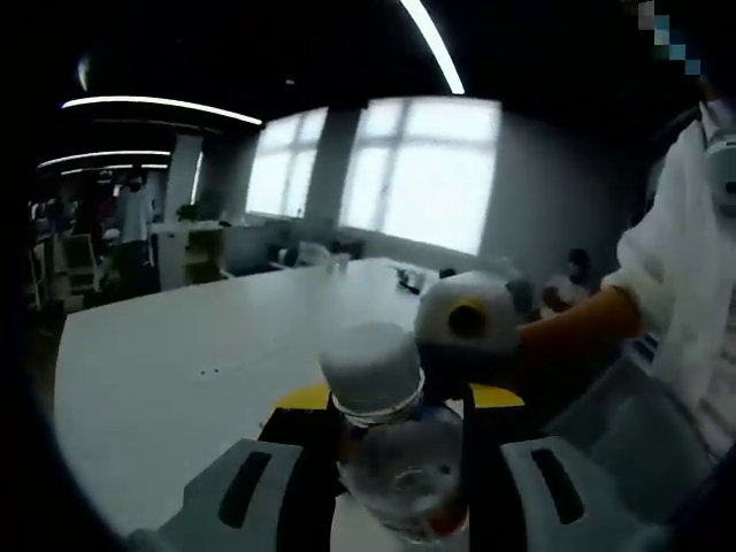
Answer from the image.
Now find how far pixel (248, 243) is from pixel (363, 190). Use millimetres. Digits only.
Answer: 1533
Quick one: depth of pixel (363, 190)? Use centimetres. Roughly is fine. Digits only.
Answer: 286
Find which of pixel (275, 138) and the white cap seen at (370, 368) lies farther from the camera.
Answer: pixel (275, 138)
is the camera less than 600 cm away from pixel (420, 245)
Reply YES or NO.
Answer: YES.
